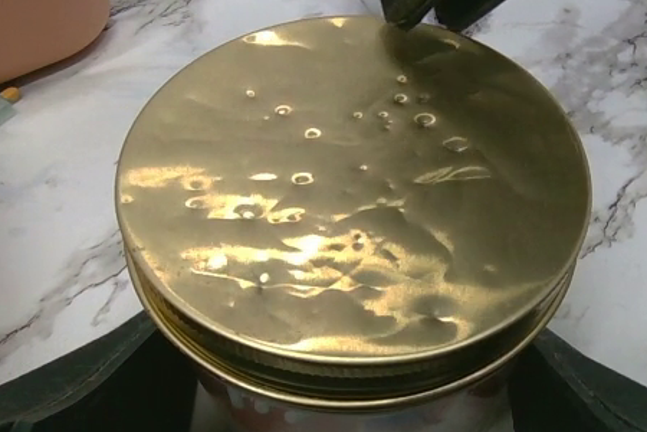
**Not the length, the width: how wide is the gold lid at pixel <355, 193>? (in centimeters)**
Approximately 7.6 cm

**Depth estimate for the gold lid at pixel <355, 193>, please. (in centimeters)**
Approximately 9.2 cm

